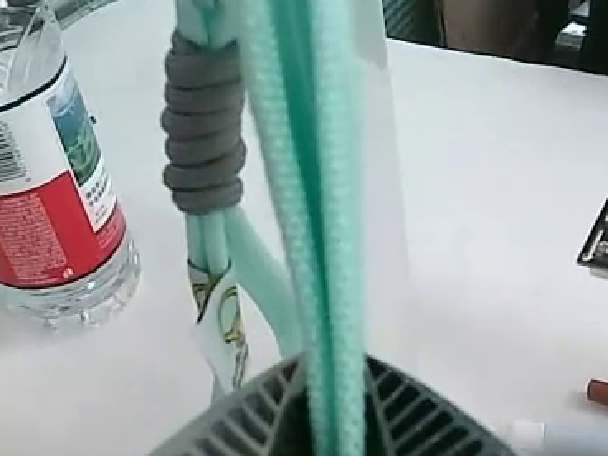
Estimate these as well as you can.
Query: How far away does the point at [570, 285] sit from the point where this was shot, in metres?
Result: 0.346
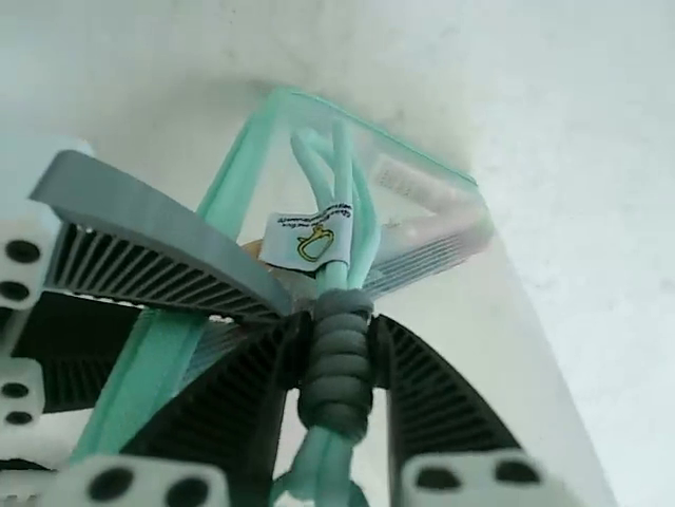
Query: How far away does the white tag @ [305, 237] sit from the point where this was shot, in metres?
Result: 0.155
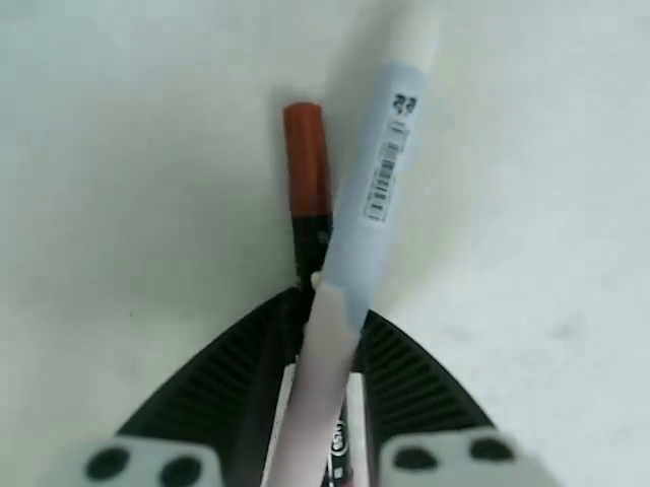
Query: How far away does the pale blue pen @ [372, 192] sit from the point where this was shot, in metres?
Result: 0.106
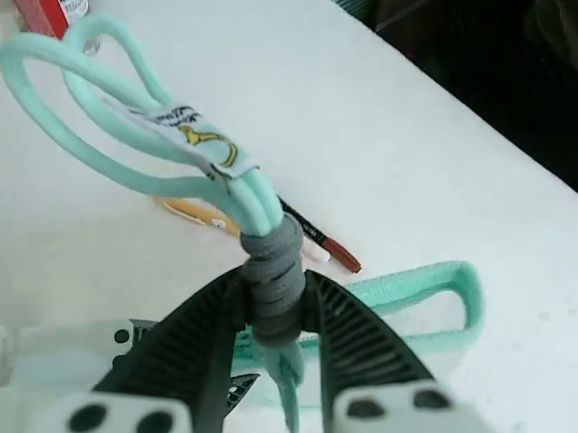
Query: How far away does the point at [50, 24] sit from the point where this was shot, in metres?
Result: 0.352
